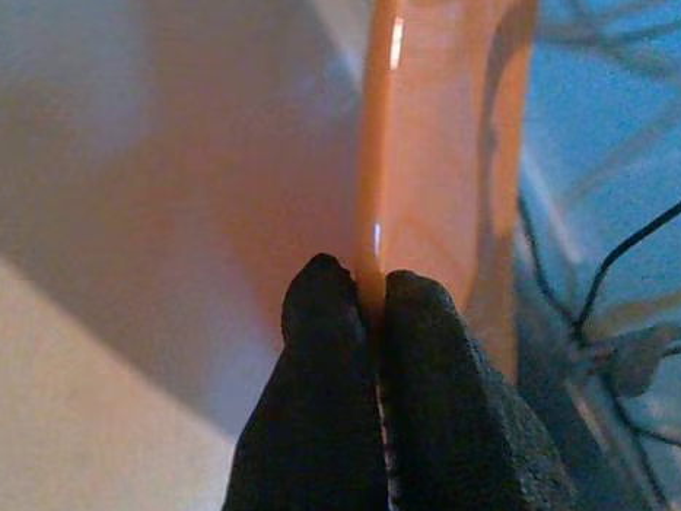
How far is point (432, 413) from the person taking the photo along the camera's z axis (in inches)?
2.64

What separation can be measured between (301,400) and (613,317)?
1.733 ft

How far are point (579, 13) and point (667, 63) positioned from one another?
0.070 m

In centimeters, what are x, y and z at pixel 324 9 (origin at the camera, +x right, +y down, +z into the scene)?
(-0.9, -13.5, 32.5)

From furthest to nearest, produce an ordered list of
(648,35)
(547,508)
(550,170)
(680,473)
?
1. (680,473)
2. (550,170)
3. (648,35)
4. (547,508)

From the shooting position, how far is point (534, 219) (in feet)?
1.640

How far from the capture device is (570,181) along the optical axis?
0.485 metres

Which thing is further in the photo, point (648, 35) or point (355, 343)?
point (648, 35)

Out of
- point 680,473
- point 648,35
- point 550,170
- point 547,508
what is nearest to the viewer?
point 547,508

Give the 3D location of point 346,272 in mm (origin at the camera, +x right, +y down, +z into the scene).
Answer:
(1, 3, 92)

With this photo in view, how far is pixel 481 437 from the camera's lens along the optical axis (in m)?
0.063

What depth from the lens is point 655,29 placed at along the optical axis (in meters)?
0.400

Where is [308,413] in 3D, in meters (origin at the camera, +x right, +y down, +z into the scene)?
(-0.004, 0.018, 0.065)

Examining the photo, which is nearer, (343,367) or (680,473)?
(343,367)

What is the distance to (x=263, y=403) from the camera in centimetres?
7.0

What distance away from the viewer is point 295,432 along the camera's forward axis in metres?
0.064

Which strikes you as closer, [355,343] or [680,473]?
[355,343]

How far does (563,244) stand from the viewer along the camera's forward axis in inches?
20.10

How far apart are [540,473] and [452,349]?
17 mm

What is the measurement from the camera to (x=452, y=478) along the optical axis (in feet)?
0.201

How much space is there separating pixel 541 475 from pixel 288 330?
0.036m

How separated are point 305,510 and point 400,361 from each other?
0.024 meters

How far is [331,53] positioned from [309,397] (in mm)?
278
